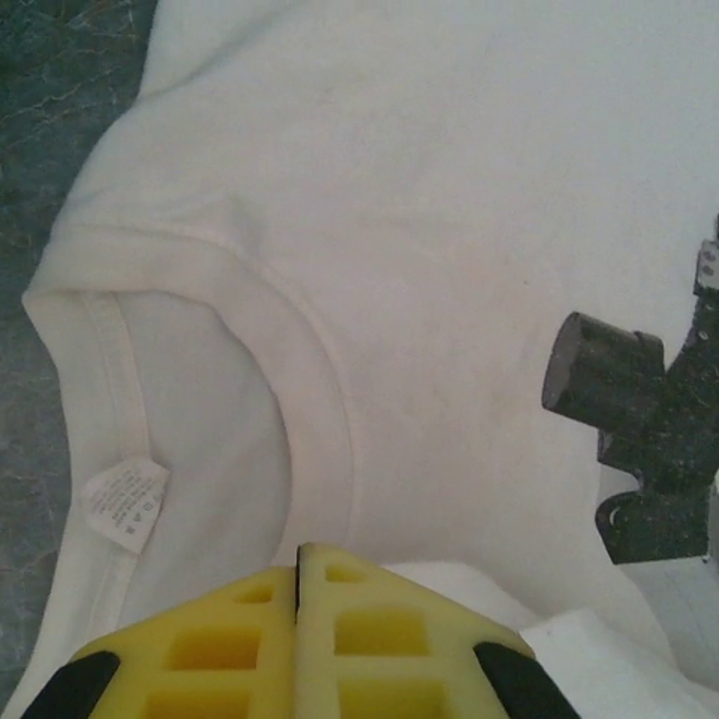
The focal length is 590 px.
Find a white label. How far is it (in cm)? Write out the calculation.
Position in the image: (123, 495)
Endpoints: (104, 536), (143, 457)
Size in pixels = √((143 - 104)² + (536 - 457)²) = 88 px
Physical size ≈ 3.1 cm
Distance from the camera = focal length · physical size / size in pixels = 590 · 3.1 / 88 = 20.8 cm
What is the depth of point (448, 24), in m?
0.211
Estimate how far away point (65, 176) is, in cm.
20.9
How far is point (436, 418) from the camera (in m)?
0.208
